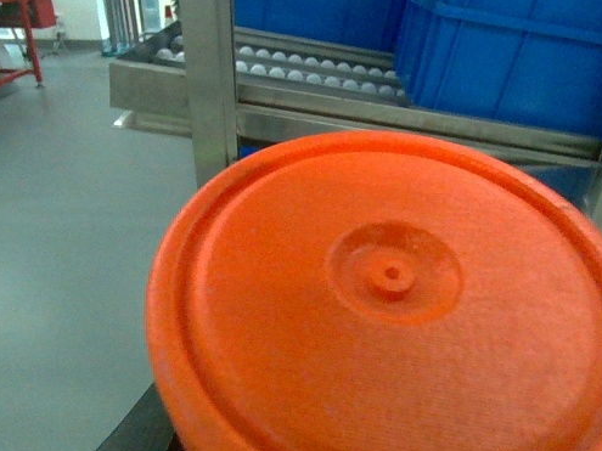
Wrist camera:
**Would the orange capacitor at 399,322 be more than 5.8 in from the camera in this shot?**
No

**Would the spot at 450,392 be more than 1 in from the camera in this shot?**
Yes

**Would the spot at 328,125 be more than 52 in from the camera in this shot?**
No

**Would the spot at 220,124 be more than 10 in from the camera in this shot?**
Yes

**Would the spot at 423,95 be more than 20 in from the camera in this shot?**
Yes

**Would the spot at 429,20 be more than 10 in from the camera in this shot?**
Yes

